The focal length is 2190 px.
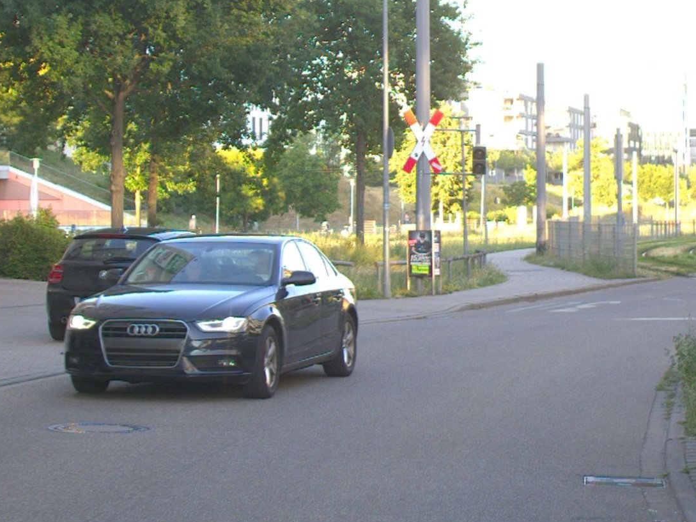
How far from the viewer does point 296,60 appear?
6026 cm

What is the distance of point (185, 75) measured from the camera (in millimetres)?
53550

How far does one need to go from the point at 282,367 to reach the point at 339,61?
45.8 metres

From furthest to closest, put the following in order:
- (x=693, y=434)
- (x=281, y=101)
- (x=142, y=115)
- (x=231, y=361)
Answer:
1. (x=281, y=101)
2. (x=142, y=115)
3. (x=231, y=361)
4. (x=693, y=434)

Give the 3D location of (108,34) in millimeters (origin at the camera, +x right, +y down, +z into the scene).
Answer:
(-5368, -5045, 49010)

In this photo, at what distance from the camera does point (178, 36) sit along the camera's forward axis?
49989 millimetres

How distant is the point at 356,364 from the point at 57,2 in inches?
1065

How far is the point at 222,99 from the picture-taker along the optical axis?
52.3 m

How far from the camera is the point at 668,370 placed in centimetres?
2230

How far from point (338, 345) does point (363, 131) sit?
43.2 m

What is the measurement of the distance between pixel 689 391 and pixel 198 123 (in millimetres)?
34288

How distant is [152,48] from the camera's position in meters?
49.1

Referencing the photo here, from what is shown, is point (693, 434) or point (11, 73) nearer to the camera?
point (693, 434)

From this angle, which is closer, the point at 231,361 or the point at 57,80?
the point at 231,361

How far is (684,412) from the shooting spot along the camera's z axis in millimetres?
17719

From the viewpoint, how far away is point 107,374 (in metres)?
19.5

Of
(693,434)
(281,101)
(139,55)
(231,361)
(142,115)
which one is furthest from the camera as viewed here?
(281,101)

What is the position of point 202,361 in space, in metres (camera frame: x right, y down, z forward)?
(-1.25, 0.86, 18.80)

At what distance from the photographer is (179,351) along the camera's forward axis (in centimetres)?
1898

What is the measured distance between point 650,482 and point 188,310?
6296 mm

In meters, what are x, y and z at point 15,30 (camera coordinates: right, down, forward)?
(-7.56, -5.20, 49.70)

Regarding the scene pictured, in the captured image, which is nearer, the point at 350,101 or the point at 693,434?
the point at 693,434

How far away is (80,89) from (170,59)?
2483 millimetres
